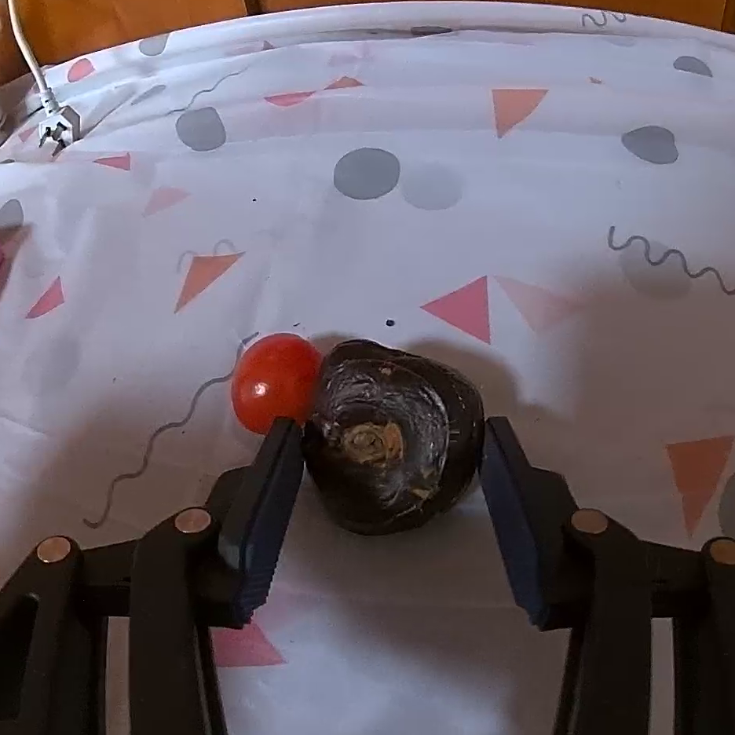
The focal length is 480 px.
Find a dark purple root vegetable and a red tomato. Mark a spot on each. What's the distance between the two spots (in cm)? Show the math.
Dark purple root vegetable: pixel (393, 433), depth ≈ 10.8 cm
Red tomato: pixel (275, 376), depth ≈ 12.8 cm
Offset across the image ≈ 3.3 cm
Depth offset = 12.8 - 10.8 = 2.0 cm
Straight-line distance = sqrt(offset across the image^2 + depth offset^2) = sqrt(3.3^2 + 2.0^2) = 3.9 cm
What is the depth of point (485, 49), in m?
0.274
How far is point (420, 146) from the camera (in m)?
0.219
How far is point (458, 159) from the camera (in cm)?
21.3
